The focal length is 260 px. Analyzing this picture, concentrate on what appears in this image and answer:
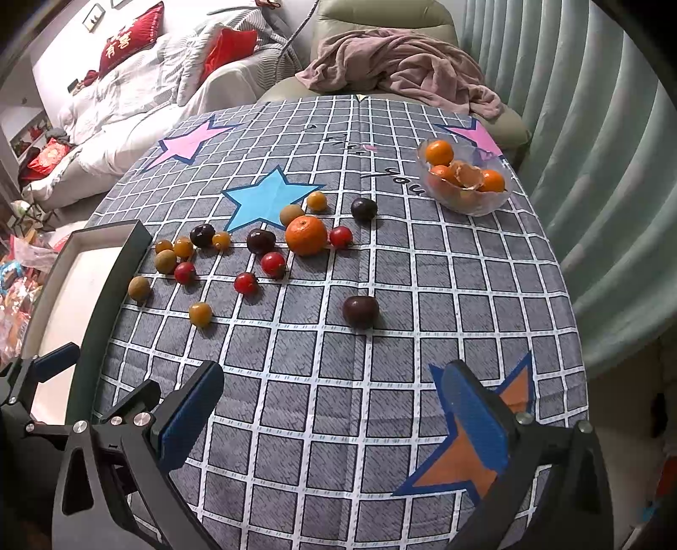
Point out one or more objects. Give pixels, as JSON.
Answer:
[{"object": "curtain", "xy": [593, 169]}, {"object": "pink blanket", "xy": [393, 63]}, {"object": "glass bowl", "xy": [465, 180]}]

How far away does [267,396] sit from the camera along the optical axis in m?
0.182

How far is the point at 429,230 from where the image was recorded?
0.855ft

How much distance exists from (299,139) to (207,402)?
0.409 metres

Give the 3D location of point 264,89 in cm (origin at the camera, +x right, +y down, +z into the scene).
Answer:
(-26.8, -78.9, 77.5)

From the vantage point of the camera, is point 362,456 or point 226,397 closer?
point 362,456

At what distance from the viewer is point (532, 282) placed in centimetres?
22.0

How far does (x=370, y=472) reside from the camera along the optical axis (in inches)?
5.84

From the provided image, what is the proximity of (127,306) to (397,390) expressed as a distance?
0.289 meters

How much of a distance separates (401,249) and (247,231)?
16.4 centimetres

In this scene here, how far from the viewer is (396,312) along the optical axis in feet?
0.702

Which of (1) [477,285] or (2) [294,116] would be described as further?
(2) [294,116]

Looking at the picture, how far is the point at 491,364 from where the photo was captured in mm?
184

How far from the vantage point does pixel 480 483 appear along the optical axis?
5.25 inches

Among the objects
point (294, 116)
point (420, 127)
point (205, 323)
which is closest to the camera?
point (205, 323)

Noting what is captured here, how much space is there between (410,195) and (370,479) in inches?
11.56

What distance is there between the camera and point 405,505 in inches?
5.25

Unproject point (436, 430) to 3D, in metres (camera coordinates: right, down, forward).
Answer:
(0.077, 0.105, 0.162)
